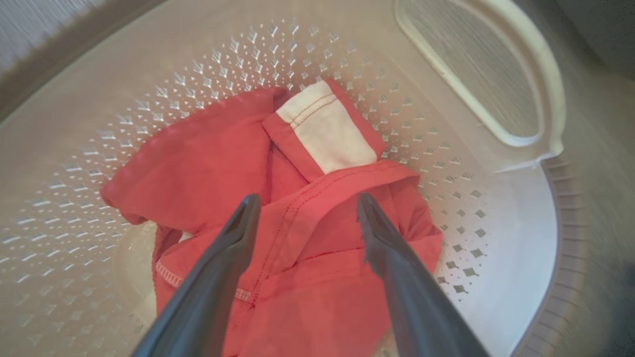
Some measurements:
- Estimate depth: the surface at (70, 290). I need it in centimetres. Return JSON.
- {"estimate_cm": 15.8}
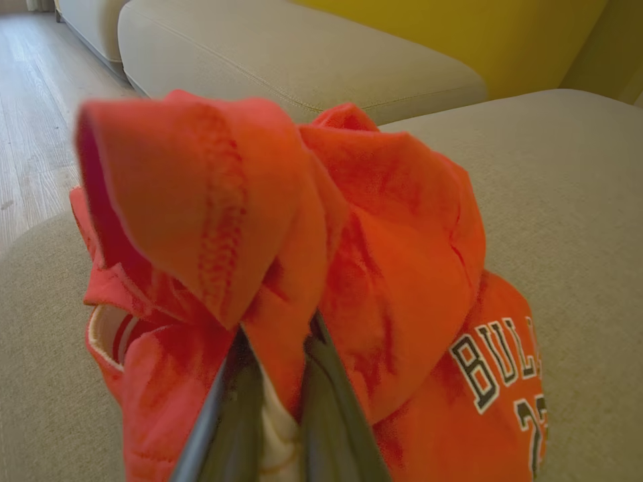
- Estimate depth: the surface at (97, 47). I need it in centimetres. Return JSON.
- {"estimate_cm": 126.5}
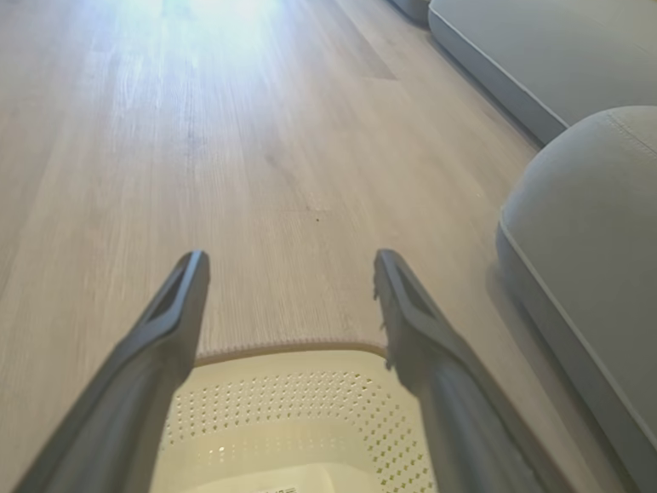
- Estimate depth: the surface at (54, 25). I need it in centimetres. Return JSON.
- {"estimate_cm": 106.3}
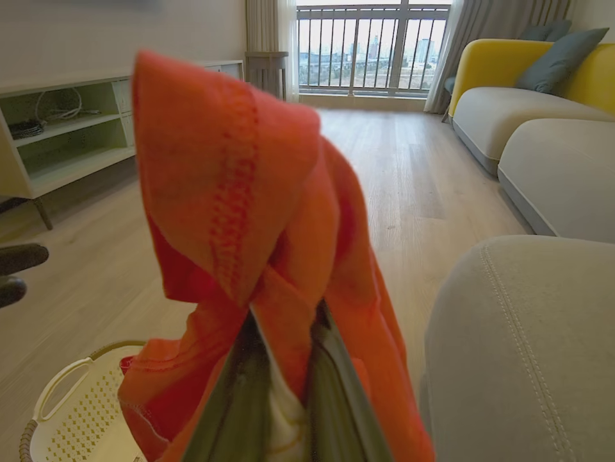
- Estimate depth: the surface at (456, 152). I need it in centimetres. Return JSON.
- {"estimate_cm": 208.7}
